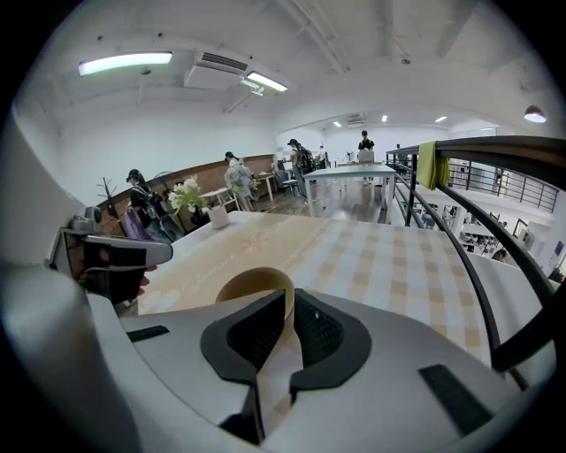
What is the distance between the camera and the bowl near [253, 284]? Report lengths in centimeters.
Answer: 20.6 cm.
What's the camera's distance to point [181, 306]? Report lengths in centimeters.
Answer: 20.5 cm.
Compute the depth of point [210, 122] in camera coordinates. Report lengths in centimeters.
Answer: 208.1 cm.
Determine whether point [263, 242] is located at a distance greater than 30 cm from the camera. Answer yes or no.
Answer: Yes.
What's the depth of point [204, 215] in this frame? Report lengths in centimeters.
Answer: 185.5 cm.
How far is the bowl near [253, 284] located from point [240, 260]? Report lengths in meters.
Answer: 0.140 m.
